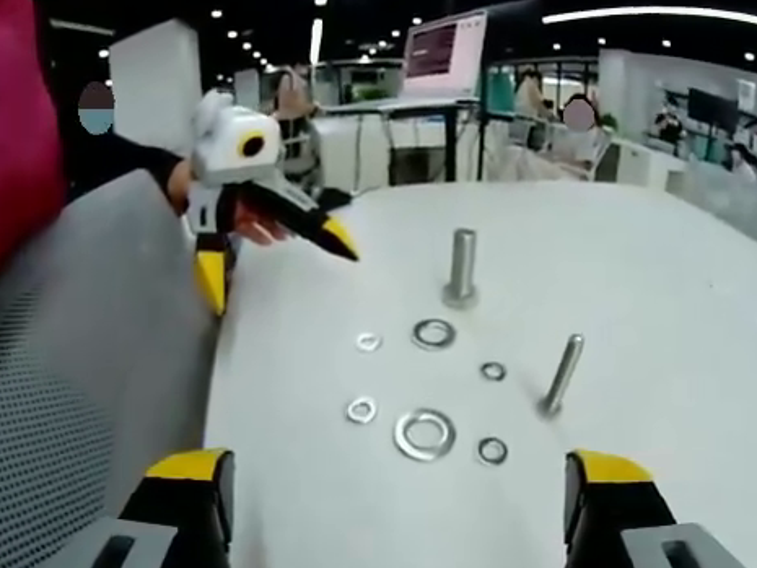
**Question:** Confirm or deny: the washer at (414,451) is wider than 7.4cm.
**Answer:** No.

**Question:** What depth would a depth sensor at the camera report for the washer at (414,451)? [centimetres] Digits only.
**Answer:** 18

